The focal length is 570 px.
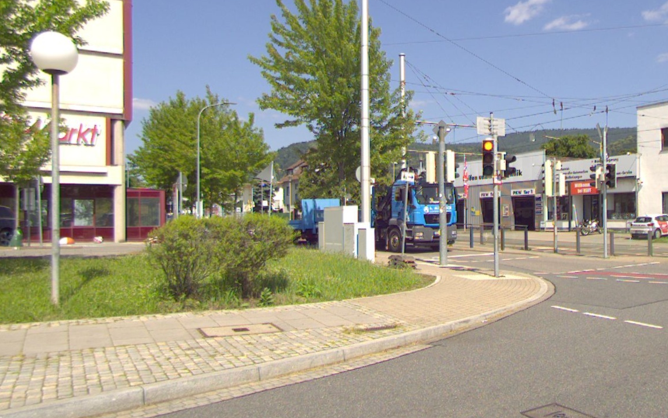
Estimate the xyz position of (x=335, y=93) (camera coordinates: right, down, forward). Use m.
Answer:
(0.10, -4.12, 21.55)

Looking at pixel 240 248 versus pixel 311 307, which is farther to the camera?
pixel 240 248

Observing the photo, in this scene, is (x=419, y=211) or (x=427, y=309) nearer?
(x=427, y=309)

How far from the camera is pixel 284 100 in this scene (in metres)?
23.3

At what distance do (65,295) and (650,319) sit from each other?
8.12 metres

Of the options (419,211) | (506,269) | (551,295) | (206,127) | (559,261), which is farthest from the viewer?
(206,127)

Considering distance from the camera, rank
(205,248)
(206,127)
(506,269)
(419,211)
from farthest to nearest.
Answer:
(206,127)
(419,211)
(506,269)
(205,248)

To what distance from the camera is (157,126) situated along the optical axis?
5088 centimetres

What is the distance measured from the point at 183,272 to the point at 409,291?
3.66 m

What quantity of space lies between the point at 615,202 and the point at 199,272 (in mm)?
41023

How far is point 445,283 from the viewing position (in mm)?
10989

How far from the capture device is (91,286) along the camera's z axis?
898 cm

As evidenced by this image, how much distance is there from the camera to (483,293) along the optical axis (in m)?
9.58

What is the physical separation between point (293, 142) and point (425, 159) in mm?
10960

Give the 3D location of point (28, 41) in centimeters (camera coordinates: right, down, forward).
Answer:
(-394, -210, 794)

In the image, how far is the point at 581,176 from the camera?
142ft

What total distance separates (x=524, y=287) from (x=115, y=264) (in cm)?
753

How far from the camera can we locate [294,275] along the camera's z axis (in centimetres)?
1022

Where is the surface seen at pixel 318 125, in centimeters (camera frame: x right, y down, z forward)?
(-66, -369, 2673)

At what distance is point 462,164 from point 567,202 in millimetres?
9877

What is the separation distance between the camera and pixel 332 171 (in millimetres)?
24192

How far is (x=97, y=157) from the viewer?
36.3 m

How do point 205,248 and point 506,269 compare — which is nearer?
point 205,248
